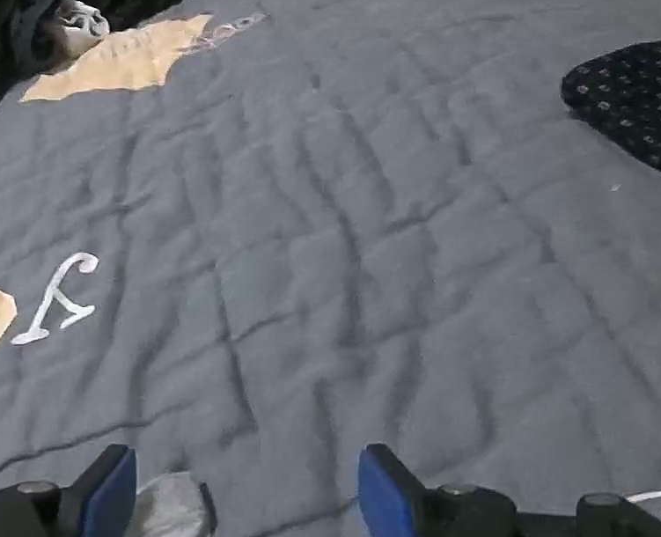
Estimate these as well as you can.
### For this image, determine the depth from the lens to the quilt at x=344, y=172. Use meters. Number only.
0.382

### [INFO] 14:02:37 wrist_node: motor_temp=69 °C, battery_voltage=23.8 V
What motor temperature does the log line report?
The log line reports a motor temperature of 69 °C.

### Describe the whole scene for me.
A grey quilted cover with pale tan and white printed designs fills most of the view. A black patterned item sits at the right edge, and there is dark material with something pale in the top left corner. Black and blue gripper jaws reach in from the bottom, with a greyish object beside the left one.

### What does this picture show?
It shows a wrinkled grey quilted cover seen from above, with the black and blue jaws of a gripper at the bottom edge.

